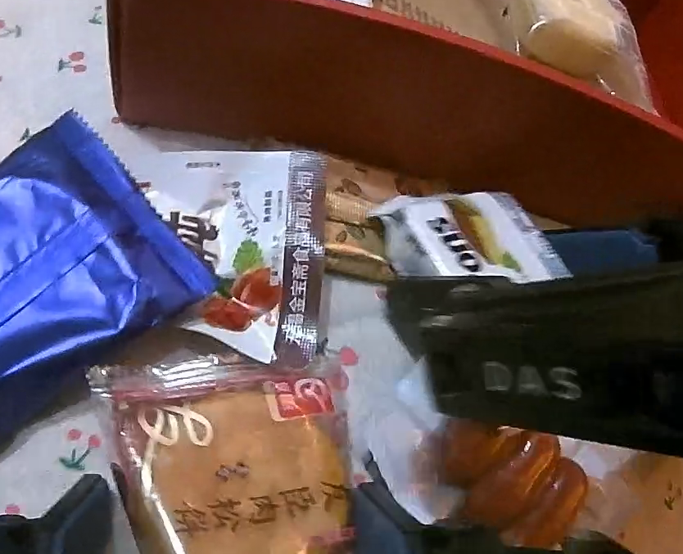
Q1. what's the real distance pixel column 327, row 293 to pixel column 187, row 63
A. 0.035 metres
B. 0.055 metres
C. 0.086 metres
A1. C.

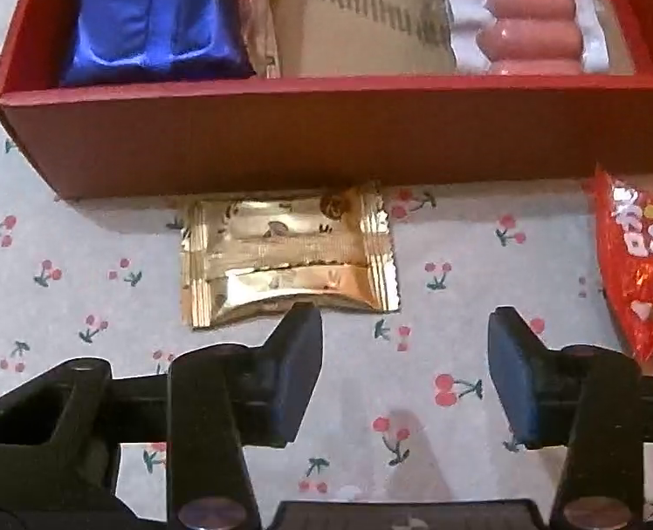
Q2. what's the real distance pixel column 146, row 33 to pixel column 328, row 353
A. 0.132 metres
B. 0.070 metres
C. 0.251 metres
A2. A.

